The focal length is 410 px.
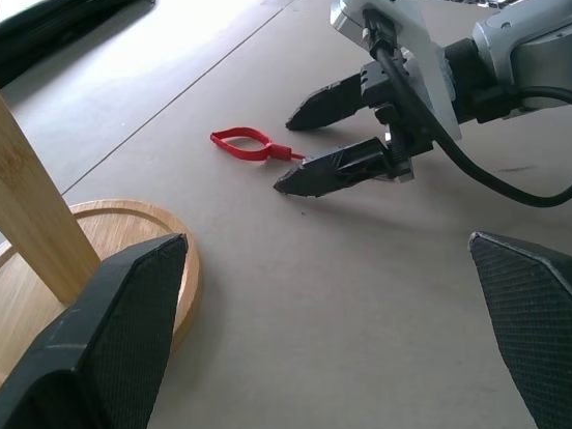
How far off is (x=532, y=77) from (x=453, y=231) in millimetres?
93

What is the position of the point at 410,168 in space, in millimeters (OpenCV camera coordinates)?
(72, -26, 234)

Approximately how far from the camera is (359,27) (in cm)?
20.7

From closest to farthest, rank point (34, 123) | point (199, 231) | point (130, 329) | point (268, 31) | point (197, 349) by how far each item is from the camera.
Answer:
point (130, 329) < point (197, 349) < point (199, 231) < point (34, 123) < point (268, 31)

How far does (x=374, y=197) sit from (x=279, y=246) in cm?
7.3

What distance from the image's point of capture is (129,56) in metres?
0.418

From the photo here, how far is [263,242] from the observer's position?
0.248 m

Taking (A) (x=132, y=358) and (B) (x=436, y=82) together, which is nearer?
(A) (x=132, y=358)

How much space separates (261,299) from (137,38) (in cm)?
35.4

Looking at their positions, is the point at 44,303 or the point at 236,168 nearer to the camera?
the point at 44,303

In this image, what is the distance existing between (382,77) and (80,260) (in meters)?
0.184

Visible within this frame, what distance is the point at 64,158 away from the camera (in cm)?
31.4

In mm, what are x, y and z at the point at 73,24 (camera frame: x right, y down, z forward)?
(-223, -200, 433)

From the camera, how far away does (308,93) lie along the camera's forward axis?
0.361m

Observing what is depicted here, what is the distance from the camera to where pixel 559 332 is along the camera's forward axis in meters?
0.066

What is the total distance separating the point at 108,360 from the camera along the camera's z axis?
0.200 ft

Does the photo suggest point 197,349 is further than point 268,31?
No

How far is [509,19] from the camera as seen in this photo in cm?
21.1

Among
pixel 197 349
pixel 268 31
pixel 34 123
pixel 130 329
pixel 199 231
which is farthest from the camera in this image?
pixel 268 31

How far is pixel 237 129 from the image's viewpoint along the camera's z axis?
324mm

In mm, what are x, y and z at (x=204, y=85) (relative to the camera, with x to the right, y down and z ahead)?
(-74, -118, 378)

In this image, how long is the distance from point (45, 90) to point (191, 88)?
5.34 inches

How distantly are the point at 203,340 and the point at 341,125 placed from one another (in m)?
0.202
